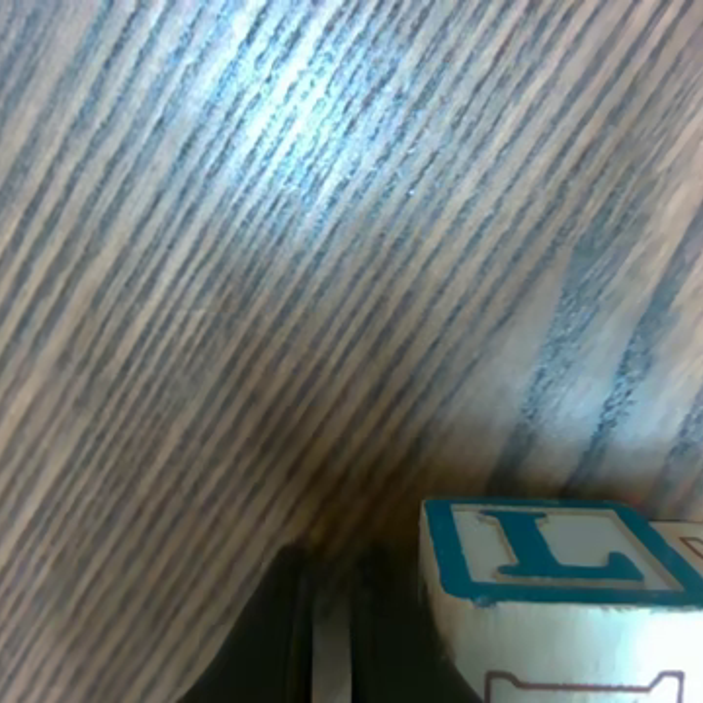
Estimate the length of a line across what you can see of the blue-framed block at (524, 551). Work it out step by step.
True span ≈ 2.9 cm
Edges: (435, 549), (679, 555)
Apparent span = √((679 − 435)² + (555 − 549)²) = 244 px
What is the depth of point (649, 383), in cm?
9.0
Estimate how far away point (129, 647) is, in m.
0.102
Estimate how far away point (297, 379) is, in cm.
9.4
